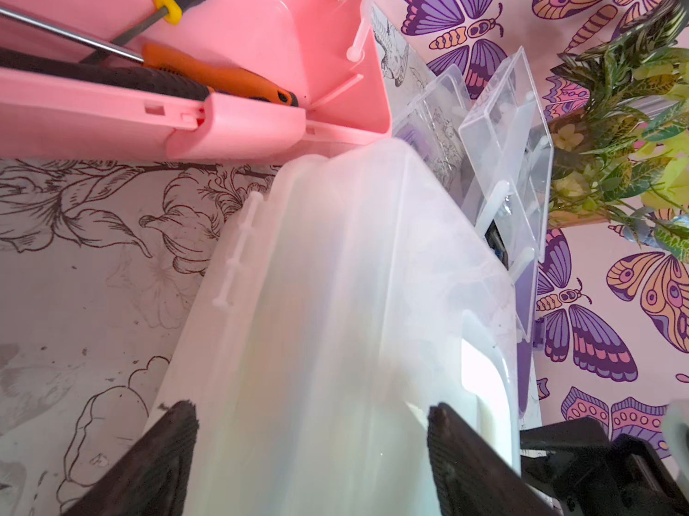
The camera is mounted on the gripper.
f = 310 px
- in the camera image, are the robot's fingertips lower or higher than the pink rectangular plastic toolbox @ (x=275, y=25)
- In the camera image, the robot's fingertips appear lower than the pink rectangular plastic toolbox @ (x=275, y=25).
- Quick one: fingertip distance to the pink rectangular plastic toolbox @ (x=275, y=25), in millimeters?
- Looks like 274 mm.
